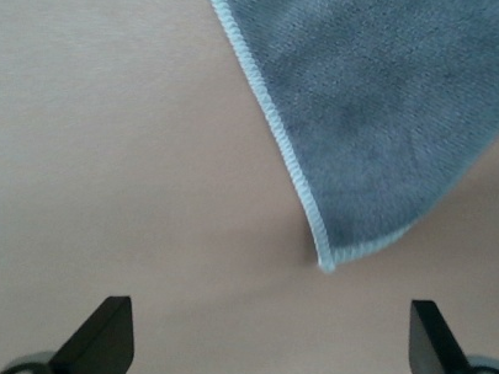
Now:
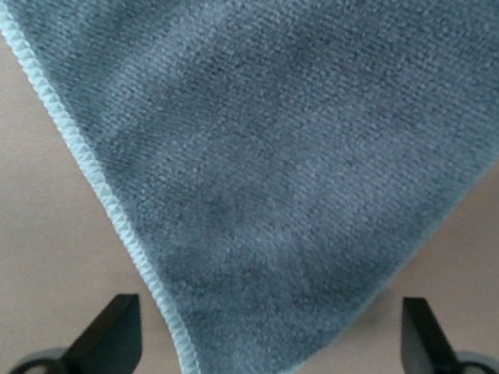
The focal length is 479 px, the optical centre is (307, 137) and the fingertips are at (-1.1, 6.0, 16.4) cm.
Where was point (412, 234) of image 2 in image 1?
[491, 124]
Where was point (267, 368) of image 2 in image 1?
[381, 230]
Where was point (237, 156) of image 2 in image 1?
[364, 74]
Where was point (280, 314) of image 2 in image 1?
[390, 190]
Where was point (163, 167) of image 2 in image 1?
[310, 81]
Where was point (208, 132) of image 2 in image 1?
[344, 56]
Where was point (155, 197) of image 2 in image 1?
[305, 102]
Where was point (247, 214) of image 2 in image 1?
[368, 117]
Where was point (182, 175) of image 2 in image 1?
[325, 86]
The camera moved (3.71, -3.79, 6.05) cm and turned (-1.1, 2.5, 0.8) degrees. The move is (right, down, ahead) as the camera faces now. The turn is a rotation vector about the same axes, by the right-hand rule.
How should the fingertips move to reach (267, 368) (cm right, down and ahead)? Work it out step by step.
In image 1: (381, 230)
Lens distortion: small
Corrected for the turn = (381, 230) rotated by (1.1, -2.5, -0.8) degrees = (361, 219)
Parallax in y = 219 - 368 = -149 px
Pixels from centre = 219 - 137 = 82 px
Depth = (focal length * move down - pixels from centre * move ahead) / parallax = (479 * (-3.79) - 82 * 6.05) / (-149) = (-1815.41 - 496.1) / (-149) = -2311.51 / (-149) = 15.5 cm
Right of the camera = (x - centre x) * depth / focal length = (267 - 307) * 15.5 / 479 = -1.3 cm
Down from the camera = (y - centre y) * depth / focal length = (368 - 137) * 15.5 / 479 = 7.5 cm
From the fingertips = (right, down, depth) - fingertips = (-1.3, 7.5, 15.5) - (-1.1, 6.0, 16.4) = (-0.2, 1.5, -0.9) cm
Would closing now pinch that exact spot? maybe
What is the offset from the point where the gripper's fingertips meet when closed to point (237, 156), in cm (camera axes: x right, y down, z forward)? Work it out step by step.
In image 1: (364, 74)
Lens distortion: small
Corrected for the turn = (364, 74) rotated by (1.1, -2.5, -0.8) degrees = (342, 64)
Parallax in x = 342 - 237 = 105 px
Pixels from centre = 342 - 307 = 35 px
Depth = (focal length * move right - pixels from centre * move ahead) / parallax = (479 * 3.71 - 35 * 6.05) / 105 = (1777.09 - 211.75) / 105 = 1565.34 / 105 = 14.9 cm
Right of the camera = (x - centre x) * depth / focal length = (237 - 307) * 14.9 / 479 = -2.2 cm
Down from the camera = (y - centre y) * depth / focal length = (156 - 137) * 14.9 / 479 = 0.6 cm
From the fingertips = (right, down, depth) - fingertips = (-2.2, 0.6, 14.9) - (-1.1, 6.0, 16.4) = (-1.1, -5.4, -1.5) cm
Would closing now pinch that exact spot? no
